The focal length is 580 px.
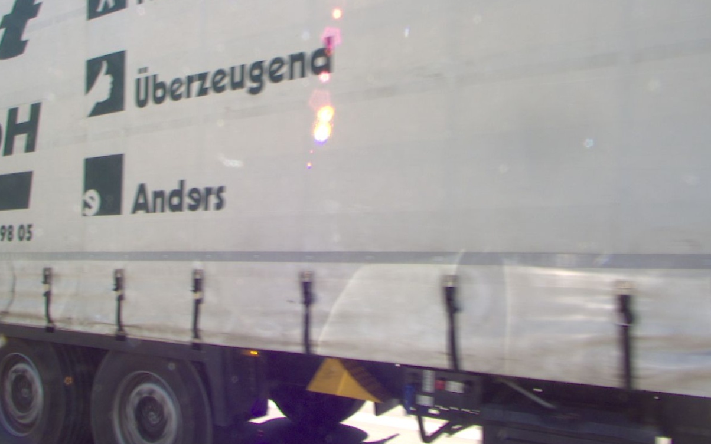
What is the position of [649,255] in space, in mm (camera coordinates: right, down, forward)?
(1034, 122, 2202)

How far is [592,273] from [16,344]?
13.3 ft

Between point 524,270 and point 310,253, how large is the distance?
94 cm

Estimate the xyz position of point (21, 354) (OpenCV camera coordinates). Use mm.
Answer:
(-2613, 999, 4217)

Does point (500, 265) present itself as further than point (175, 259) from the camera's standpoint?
No

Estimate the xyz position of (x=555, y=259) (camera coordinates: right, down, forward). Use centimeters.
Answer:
(75, 14, 230)

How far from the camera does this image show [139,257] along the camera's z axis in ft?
10.9

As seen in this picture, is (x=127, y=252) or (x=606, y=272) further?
(x=127, y=252)

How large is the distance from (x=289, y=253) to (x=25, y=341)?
9.26 ft

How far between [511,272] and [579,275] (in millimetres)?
264

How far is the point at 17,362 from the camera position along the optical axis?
418cm

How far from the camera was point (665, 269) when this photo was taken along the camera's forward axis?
85.4 inches

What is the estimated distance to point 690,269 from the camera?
7.01ft

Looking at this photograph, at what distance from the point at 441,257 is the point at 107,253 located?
7.01 ft

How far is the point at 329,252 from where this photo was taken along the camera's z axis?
270 centimetres

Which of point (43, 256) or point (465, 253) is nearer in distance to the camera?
point (465, 253)

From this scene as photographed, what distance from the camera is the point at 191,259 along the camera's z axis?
3.12 metres

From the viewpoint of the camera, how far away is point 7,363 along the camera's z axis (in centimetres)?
406

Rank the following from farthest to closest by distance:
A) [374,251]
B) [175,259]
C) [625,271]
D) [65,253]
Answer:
[65,253], [175,259], [374,251], [625,271]

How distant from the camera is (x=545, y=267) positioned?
2.37 meters

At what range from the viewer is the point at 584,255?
89.8 inches

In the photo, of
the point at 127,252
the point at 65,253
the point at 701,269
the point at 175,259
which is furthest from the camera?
the point at 65,253

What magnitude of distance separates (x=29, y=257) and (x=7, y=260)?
15.7 inches
